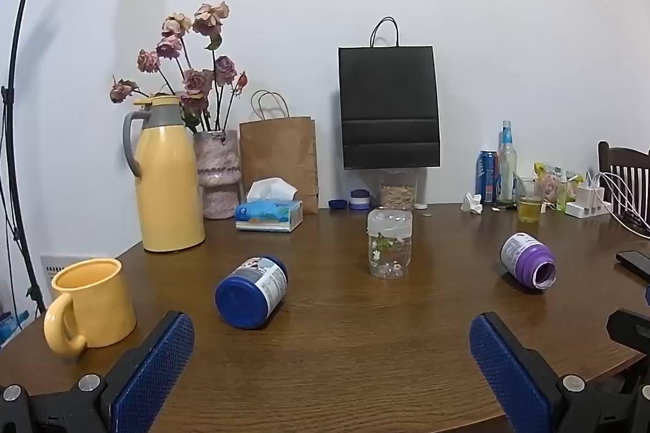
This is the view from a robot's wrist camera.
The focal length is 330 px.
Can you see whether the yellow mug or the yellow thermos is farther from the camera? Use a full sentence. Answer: Comparing how far the yellow mug and the yellow thermos are from the camera, the farther is the yellow thermos.
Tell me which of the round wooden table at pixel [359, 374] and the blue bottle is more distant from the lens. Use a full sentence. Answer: Of the two, the round wooden table and the blue bottle, the farther is the blue bottle.
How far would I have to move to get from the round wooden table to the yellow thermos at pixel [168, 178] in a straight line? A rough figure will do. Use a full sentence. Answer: The real-world distance between the round wooden table and the yellow thermos is approximately 19 inches.
